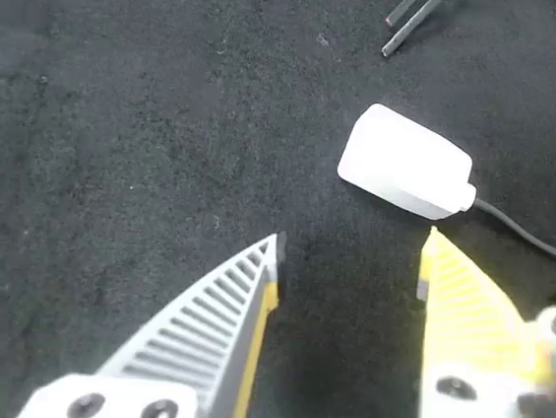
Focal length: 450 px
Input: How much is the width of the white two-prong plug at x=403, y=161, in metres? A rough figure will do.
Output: Around 0.03 metres, I'd say.
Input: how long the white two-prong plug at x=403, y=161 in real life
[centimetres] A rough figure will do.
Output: Somewhere around 6 centimetres.
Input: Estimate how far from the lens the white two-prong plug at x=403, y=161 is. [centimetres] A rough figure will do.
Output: That's 17 centimetres.
